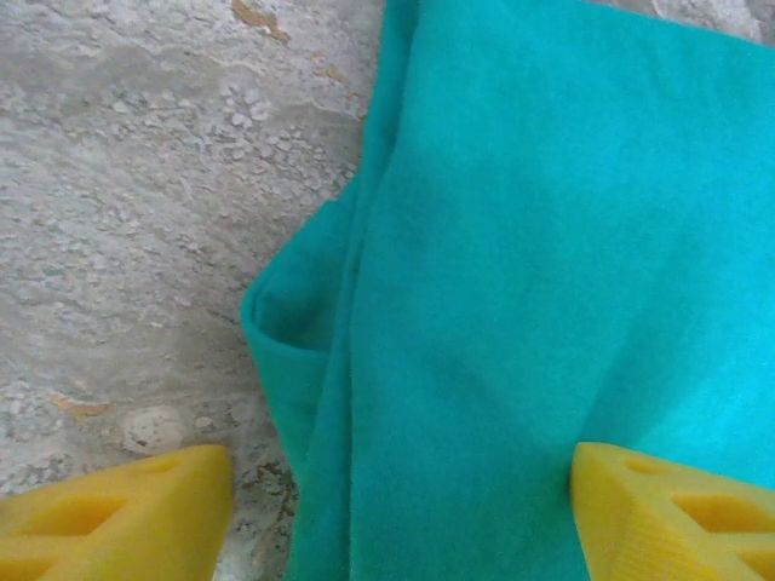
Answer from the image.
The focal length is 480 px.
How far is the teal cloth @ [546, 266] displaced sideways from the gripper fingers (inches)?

right by 1.0 in

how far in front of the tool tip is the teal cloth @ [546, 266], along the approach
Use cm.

0.9 cm

